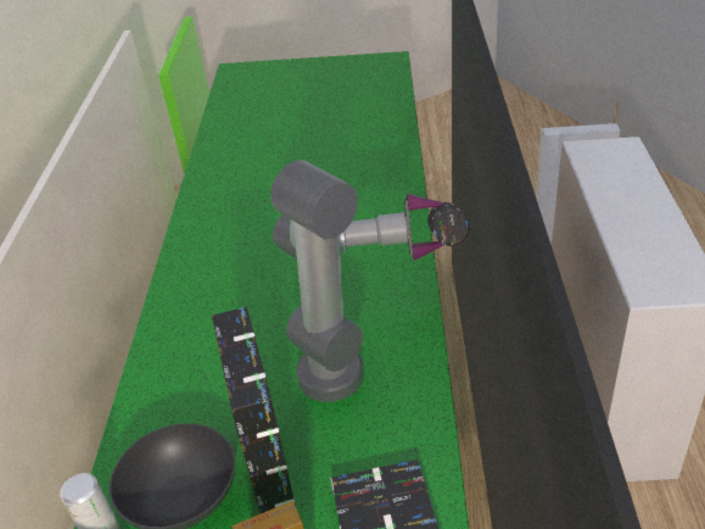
Q1. Which object has the greater depth, the jar at [448, 224] or the can at [90, 512]?
A1. The jar

Q2. So which is further, the box at [252, 408] or the bowl at [173, 478]?
A2. The bowl

Q3. Give me the range from the camera to point [20, 329]. Report lengths in feet.
A3. 5 ft

Q4. Which is nearer to us in this shot, point [200, 455] or point [223, 83]?
A4. Point [200, 455]

Q5. How far do you reckon the box at [252, 408] is from the bowl at [173, 478] (feet)?
A5. 1 ft

